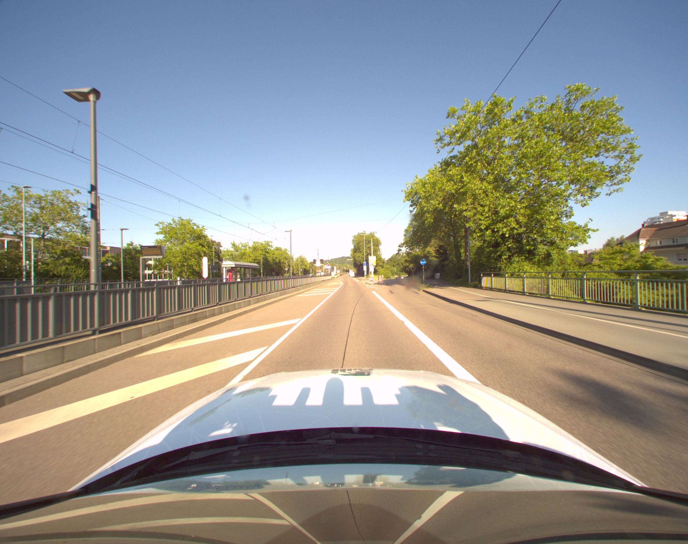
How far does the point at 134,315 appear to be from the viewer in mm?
5721

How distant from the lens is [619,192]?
1629 centimetres

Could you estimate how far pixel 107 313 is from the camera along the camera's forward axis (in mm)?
5041

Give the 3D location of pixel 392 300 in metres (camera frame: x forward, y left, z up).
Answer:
(15.11, -2.59, -1.74)

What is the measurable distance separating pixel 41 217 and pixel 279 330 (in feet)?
114

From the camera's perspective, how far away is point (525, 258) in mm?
17898

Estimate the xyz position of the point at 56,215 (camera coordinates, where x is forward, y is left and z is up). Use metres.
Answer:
(25.67, 29.17, 5.37)

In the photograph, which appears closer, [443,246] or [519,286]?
[519,286]

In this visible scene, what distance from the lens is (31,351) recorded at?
3877mm

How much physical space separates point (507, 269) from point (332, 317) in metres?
15.3

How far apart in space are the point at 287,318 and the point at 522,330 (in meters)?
7.17

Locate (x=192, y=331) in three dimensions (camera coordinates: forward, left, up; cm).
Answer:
(673, 409, -159)

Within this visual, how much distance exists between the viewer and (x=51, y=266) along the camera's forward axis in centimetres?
2645

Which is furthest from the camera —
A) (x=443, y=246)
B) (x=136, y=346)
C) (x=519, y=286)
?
(x=443, y=246)

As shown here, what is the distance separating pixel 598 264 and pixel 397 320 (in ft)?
48.6

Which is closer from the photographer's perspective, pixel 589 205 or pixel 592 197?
pixel 589 205

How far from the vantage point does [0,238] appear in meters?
25.6

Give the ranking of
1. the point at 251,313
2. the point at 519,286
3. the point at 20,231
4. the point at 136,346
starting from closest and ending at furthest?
the point at 136,346 → the point at 251,313 → the point at 519,286 → the point at 20,231

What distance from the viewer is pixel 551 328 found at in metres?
6.42

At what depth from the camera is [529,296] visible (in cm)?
1404

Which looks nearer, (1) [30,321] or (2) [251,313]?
(1) [30,321]

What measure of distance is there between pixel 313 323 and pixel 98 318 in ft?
15.9

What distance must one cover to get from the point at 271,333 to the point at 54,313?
12.7 feet
